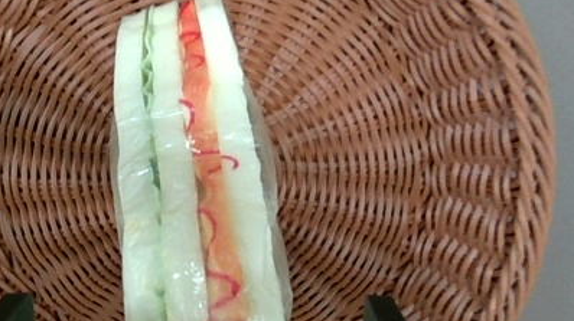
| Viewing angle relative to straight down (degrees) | 13 |
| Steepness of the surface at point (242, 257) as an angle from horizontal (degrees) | 37 |
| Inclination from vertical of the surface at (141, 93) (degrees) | 48 |
